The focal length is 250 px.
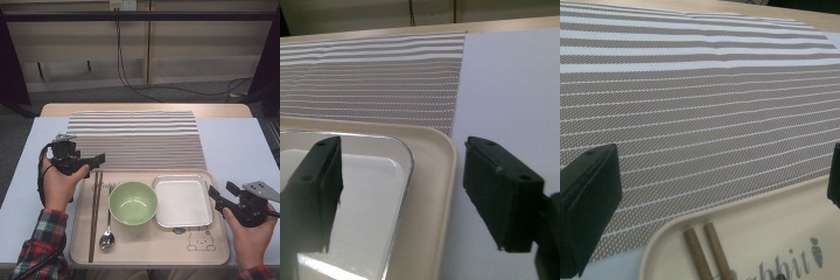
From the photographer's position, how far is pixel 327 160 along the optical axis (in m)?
0.08

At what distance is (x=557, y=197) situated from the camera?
73 millimetres

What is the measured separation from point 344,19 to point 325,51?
1264 mm

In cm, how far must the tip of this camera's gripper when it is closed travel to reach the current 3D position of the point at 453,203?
8.2

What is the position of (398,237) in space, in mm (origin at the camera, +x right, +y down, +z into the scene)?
(-14, 62, 161)

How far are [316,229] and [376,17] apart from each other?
159.0 cm

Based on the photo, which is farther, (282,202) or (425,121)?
(425,121)

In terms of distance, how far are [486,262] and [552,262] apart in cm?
8.9

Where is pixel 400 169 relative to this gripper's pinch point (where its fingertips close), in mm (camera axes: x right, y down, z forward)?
(-7, 17, 90)

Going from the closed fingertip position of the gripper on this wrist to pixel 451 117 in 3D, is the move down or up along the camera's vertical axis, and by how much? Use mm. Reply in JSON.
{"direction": "up", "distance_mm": 28}

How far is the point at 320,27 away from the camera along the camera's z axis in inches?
60.10

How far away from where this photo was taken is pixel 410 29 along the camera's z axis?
476 millimetres

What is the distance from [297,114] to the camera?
27.6 cm

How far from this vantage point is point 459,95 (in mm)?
276

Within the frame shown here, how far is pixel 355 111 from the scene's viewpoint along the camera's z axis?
271 mm

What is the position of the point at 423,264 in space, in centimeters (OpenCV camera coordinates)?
(0.2, 7.1, 14.7)

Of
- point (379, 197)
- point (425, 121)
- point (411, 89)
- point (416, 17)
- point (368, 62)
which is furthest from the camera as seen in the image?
point (416, 17)

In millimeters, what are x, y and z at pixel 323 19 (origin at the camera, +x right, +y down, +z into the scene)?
(-592, -748, 1488)

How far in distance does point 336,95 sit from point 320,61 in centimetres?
11.6

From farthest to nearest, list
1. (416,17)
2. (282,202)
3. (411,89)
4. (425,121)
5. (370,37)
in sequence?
1. (416,17)
2. (370,37)
3. (411,89)
4. (425,121)
5. (282,202)

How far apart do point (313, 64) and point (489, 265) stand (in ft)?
1.16

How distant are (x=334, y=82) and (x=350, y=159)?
0.15 meters

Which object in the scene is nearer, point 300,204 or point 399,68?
point 300,204

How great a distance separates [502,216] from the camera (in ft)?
0.26

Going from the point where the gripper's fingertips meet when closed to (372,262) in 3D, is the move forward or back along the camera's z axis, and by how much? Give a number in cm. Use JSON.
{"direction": "forward", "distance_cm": 3.8}

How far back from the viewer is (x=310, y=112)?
278 mm

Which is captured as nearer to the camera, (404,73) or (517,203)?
(517,203)
